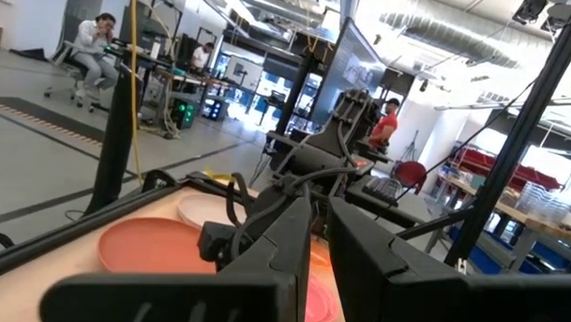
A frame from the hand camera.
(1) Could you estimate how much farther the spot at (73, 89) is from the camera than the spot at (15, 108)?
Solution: 1.11 meters
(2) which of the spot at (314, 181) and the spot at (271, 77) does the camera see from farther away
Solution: The spot at (271, 77)
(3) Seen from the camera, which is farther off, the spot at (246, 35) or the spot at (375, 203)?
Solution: The spot at (246, 35)
